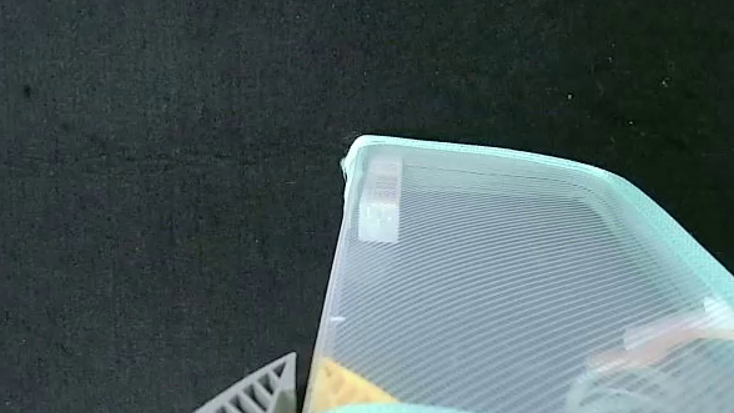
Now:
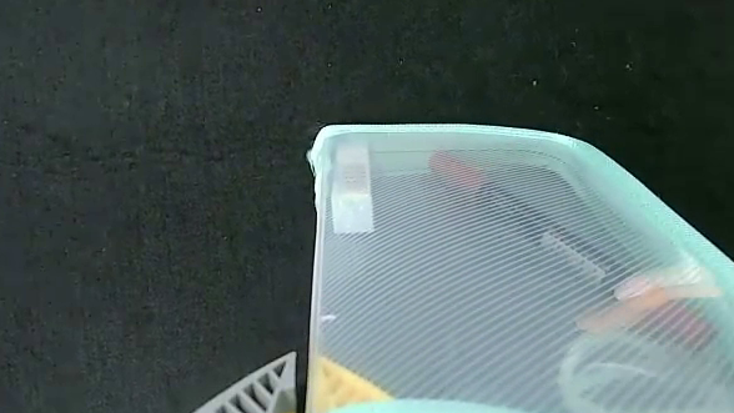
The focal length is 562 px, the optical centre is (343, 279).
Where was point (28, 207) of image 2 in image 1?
[64, 205]
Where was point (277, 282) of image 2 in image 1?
[307, 286]
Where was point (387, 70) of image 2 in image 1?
[423, 80]
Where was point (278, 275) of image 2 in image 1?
[308, 279]
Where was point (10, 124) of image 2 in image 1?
[49, 122]
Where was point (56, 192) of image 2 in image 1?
[92, 191]
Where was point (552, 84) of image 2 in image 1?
[587, 98]
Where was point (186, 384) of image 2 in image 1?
[213, 384]
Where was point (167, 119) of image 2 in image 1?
[204, 122]
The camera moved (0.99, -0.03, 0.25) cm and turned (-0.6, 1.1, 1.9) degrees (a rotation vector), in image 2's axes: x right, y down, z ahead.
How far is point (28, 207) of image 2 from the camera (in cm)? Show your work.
Match in image 1: (64, 205)
Lens distortion: small
With the camera's turn undone = (64, 205) rotated by (0.6, -1.1, -1.9) degrees = (48, 208)
Parallax in x = 48 - 28 = 20 px
Pixels from centre = 48 - 343 = -295 px
Depth = (focal length * move right - pixels from centre * move ahead) / parallax = (562 * 0.99 - (-295) * 0.25) / 20 = (556.38 - (-73.75)) / 20 = 630.13 / 20 = 31.5 cm
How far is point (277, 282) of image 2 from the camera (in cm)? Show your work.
Match in image 1: (307, 286)
Lens distortion: small
With the camera's turn undone = (307, 286) rotated by (0.6, -1.1, -1.9) degrees = (296, 281)
Parallax in x = 296 - 277 = 19 px
Pixels from centre = 296 - 343 = -47 px
Depth = (focal length * move right - pixels from centre * move ahead) / parallax = (562 * 0.99 - (-47) * 0.25) / 19 = (556.38 - (-11.75)) / 19 = 568.13 / 19 = 29.9 cm
